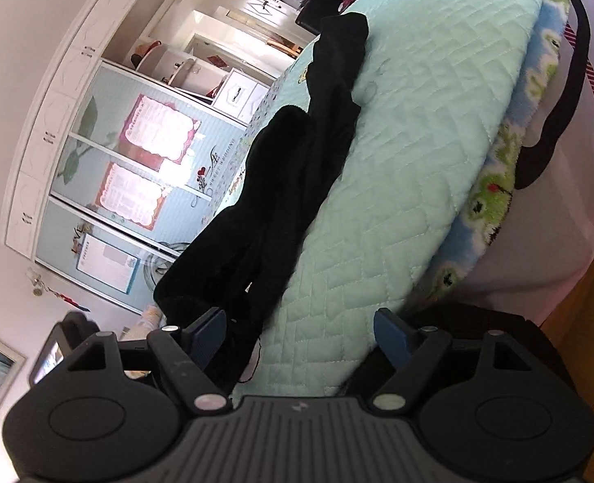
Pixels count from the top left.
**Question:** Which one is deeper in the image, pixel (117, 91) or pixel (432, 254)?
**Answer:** pixel (117, 91)

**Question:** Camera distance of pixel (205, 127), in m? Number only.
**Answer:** 2.51

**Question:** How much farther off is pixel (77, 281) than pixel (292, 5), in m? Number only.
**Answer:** 0.44

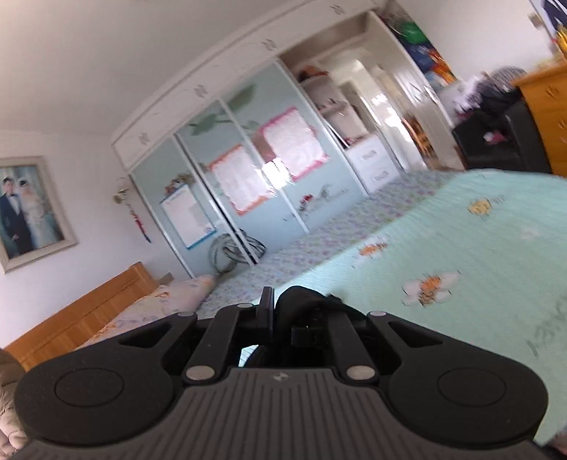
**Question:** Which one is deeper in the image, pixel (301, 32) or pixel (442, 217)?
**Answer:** pixel (301, 32)

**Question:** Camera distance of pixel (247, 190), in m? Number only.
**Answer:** 2.84

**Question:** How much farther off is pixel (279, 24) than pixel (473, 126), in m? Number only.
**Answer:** 0.83

